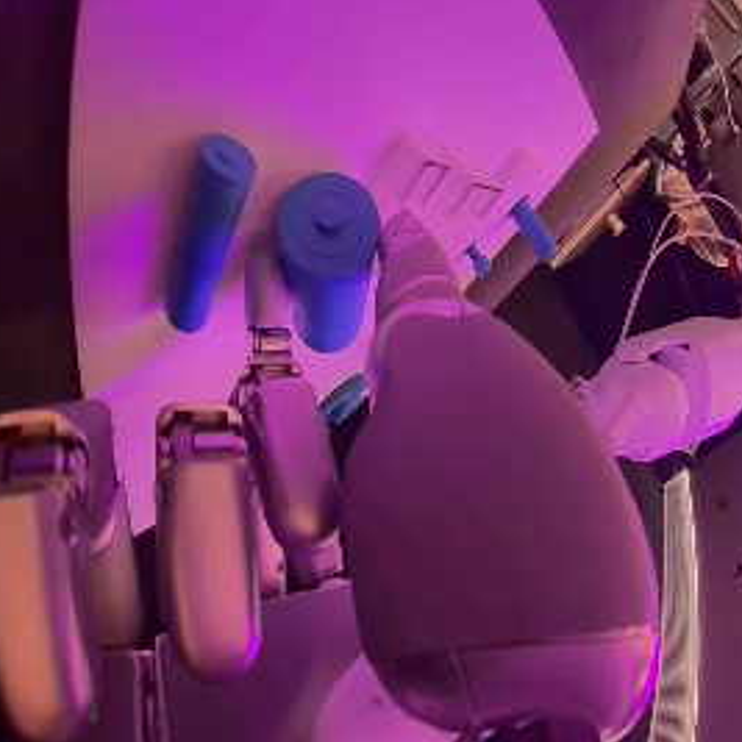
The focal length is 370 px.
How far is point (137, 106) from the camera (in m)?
0.064
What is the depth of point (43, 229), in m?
0.071
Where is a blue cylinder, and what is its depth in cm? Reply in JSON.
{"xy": [223, 173], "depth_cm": 7.6}
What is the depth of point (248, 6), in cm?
6.3
